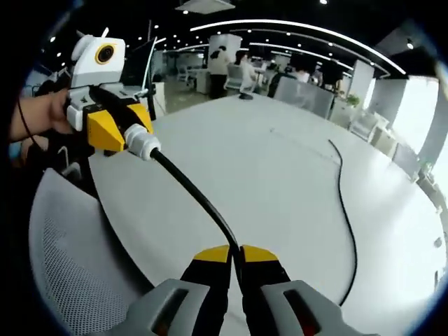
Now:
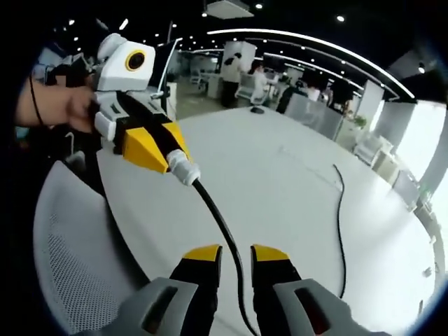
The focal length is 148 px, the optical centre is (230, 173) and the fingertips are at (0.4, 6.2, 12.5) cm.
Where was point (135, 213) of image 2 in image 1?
[127, 211]
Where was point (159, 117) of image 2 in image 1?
[126, 101]
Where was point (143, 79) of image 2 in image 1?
[114, 71]
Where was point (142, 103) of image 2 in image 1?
[112, 92]
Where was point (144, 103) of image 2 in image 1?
[114, 92]
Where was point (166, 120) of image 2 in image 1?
[132, 102]
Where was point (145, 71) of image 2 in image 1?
[116, 63]
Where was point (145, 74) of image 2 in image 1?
[117, 66]
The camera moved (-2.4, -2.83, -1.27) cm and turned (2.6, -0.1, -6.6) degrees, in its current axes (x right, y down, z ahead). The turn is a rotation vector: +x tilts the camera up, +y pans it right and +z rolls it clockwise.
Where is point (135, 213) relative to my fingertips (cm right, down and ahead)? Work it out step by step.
In image 1: (127, 211)
Lens distortion: too large to triangulate
Depth by eye ≈ 26.2 cm
Right of the camera ≈ -20.3 cm
Down from the camera ≈ 8.5 cm
Offset = (right, down, depth) - fingertips = (-20.3, 8.5, 26.2) - (0.4, 6.2, 12.5) = (-20.7, 2.3, 13.7) cm
If I closed now, would that point be between the fingertips? no
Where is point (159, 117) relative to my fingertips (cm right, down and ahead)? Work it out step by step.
In image 1: (126, 101)
Lens distortion: too large to triangulate
Depth by eye ≈ 13.3 cm
Right of the camera ≈ -7.4 cm
Down from the camera ≈ -5.8 cm
Offset = (right, down, depth) - fingertips = (-7.4, -5.8, 13.3) - (0.4, 6.2, 12.5) = (-7.8, -12.0, 0.8) cm
If I closed now, would that point be between the fingertips? no
